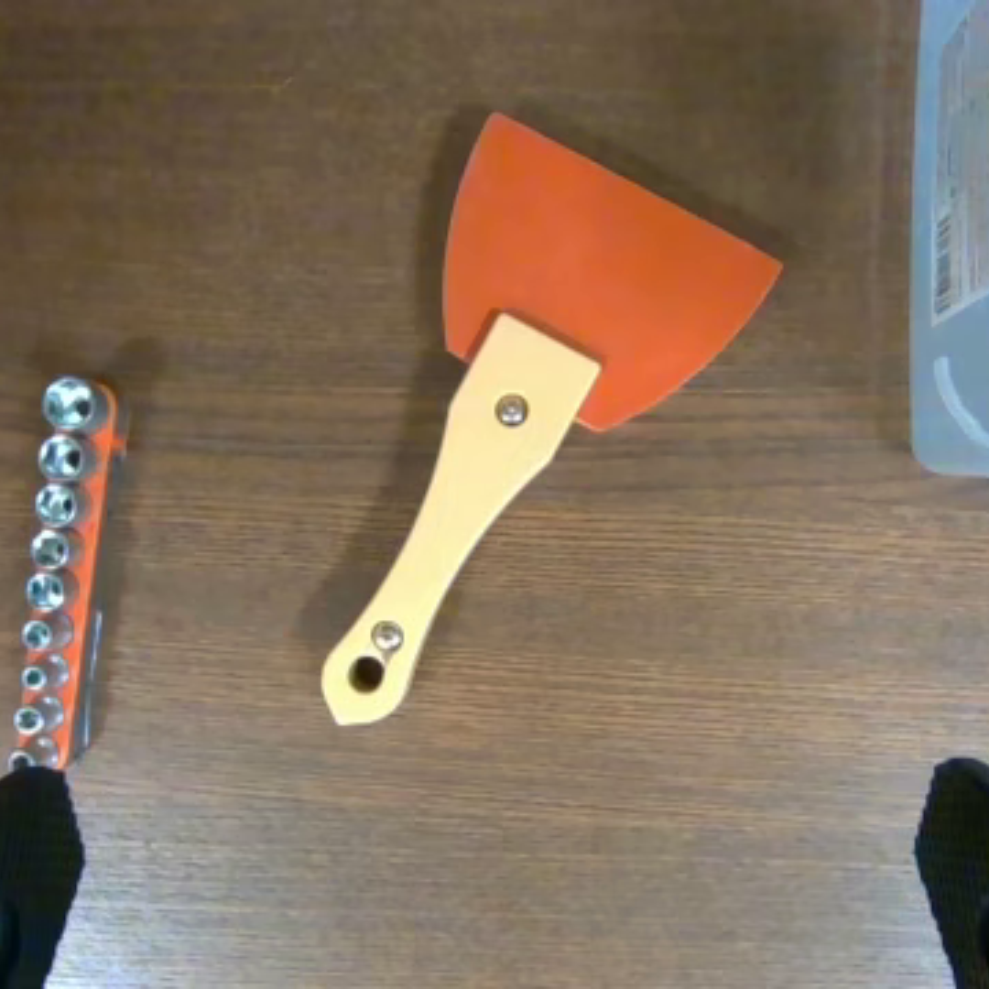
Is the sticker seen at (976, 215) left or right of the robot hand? Right, I think.
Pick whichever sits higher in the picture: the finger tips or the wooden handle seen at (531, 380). The wooden handle seen at (531, 380) is higher in the picture.
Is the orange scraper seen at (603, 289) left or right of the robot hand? Right, I think.
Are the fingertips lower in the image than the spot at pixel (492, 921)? No.
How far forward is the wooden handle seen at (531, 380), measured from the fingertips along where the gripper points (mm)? That'd be 179 mm.
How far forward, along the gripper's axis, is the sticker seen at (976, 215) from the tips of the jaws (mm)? About 152 mm along the axis.
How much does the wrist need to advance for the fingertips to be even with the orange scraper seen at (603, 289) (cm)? 19.3 cm more.
